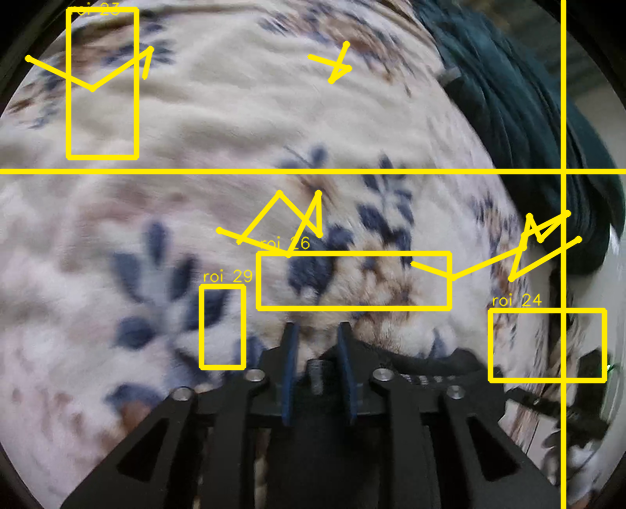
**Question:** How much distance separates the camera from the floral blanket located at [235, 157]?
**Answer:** ~12.2 centimeters

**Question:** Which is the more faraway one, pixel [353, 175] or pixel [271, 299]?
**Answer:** pixel [353, 175]

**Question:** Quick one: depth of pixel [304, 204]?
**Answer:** ~13.8 centimeters

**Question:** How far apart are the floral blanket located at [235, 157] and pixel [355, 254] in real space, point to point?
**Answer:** ~9.4 centimeters

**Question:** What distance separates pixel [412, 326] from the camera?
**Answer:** ~16.6 centimeters

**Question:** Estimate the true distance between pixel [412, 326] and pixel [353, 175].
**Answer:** ~12.0 centimeters

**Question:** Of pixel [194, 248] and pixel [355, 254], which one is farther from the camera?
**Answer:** pixel [355, 254]

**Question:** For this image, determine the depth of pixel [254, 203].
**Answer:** ~12.5 centimeters

